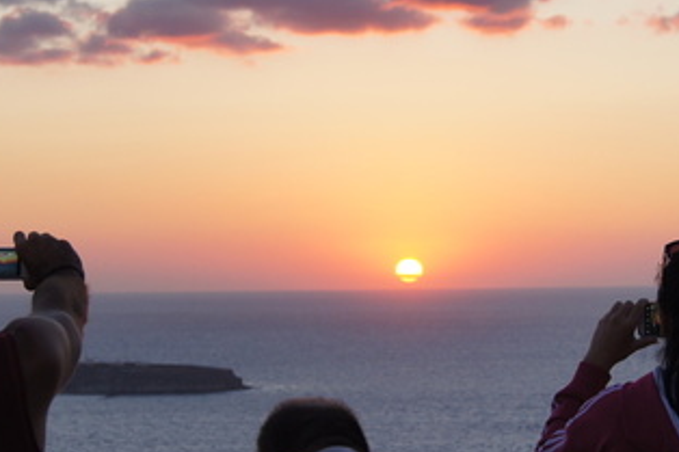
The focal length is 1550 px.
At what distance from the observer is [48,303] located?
12.1ft

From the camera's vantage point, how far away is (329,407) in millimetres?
3944

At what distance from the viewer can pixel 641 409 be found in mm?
4191

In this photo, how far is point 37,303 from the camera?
370 centimetres

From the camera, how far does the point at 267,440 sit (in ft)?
13.0
